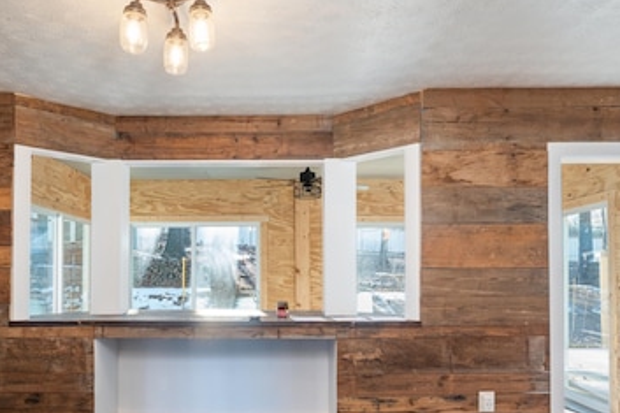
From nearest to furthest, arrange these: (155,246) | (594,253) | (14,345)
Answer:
(14,345)
(594,253)
(155,246)

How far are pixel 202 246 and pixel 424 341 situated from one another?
3577mm

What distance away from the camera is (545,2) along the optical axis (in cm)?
232

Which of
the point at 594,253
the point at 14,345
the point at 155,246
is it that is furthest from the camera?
the point at 155,246

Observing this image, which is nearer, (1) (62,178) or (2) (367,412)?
(2) (367,412)

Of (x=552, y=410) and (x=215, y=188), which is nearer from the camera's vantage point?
(x=552, y=410)

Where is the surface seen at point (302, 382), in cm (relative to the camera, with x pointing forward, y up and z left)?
(360, -135, 6)

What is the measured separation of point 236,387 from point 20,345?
1.55m

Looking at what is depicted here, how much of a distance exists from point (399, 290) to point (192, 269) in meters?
2.64

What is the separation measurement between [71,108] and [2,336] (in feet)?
5.26

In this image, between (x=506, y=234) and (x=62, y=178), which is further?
(x=62, y=178)

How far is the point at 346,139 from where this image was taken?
3533 millimetres

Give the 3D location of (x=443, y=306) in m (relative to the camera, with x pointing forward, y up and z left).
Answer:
(3.15, -0.65, -0.84)

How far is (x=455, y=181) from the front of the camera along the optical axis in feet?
10.7

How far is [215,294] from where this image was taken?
5.97 m

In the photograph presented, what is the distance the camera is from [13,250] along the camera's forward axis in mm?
3014

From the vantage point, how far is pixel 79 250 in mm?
5408

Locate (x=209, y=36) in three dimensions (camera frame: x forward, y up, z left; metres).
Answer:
(1.86, 0.62, 0.38)

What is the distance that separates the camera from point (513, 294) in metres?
3.18

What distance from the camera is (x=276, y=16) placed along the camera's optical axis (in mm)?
2313

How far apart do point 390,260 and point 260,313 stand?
302 centimetres

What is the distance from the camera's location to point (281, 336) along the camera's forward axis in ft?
10.3

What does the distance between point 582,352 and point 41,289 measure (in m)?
5.35
